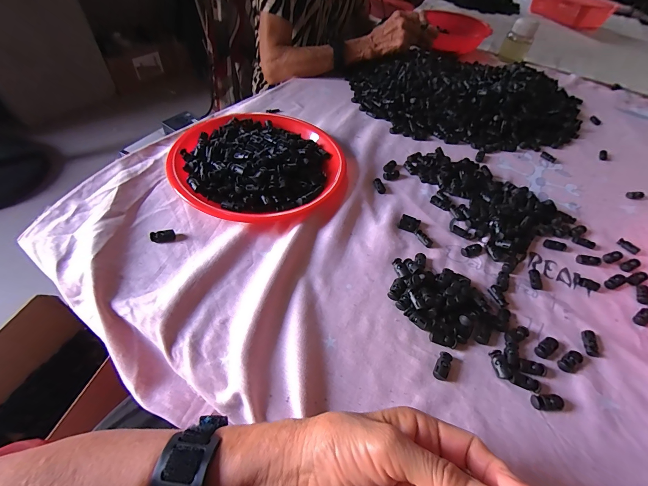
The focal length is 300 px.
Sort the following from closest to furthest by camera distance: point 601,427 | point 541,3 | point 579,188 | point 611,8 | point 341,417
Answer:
point 341,417 < point 601,427 < point 579,188 < point 611,8 < point 541,3

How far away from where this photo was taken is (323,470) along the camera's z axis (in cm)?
18.4

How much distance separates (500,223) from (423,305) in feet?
0.66

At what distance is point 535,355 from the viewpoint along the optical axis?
1.061 ft

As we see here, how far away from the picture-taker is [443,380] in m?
0.30

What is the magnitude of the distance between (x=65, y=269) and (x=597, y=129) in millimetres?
984

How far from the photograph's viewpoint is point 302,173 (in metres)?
0.43

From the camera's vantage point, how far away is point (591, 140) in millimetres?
625

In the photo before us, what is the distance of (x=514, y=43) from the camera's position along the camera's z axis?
0.84 meters

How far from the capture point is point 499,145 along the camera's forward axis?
57.3 cm

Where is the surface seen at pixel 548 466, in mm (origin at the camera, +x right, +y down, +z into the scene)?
(200, 198, 264)

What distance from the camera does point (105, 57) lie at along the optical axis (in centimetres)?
121.5

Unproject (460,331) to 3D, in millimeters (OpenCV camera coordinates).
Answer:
(151, 98, 328)

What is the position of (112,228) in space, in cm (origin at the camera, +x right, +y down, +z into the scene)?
(-25.7, -1.8, 36.0)

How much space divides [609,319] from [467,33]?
2.745 ft

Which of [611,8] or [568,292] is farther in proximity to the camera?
[611,8]

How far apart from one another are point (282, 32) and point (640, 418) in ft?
2.69

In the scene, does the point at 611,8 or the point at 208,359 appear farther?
the point at 611,8

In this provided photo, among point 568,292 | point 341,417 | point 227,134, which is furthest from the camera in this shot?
point 227,134

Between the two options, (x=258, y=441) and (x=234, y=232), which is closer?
(x=258, y=441)

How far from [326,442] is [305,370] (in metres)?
0.10

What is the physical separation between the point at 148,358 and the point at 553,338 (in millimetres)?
440

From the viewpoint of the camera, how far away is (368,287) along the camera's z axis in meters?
0.36
